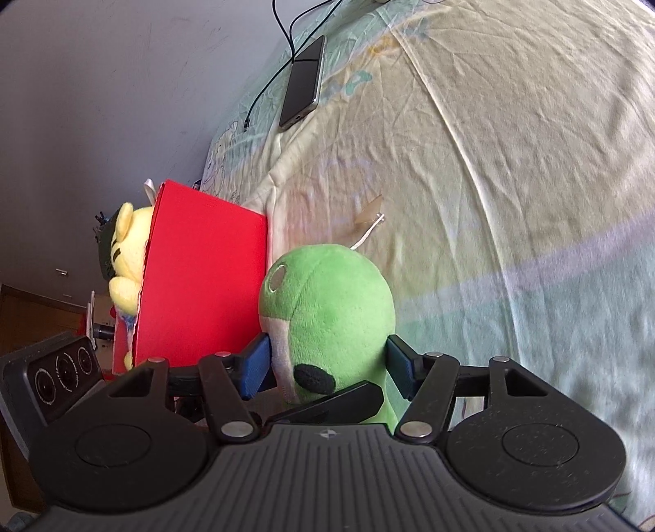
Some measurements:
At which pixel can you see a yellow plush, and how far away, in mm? (x=127, y=254), 221 millimetres
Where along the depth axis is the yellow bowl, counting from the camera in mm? The camera can't see the yellow bowl from here.
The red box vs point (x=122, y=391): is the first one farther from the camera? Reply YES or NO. YES
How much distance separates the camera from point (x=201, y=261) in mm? 262 millimetres
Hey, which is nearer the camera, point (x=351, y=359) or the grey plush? I'd need a view that shows the grey plush, and this one doesn't.
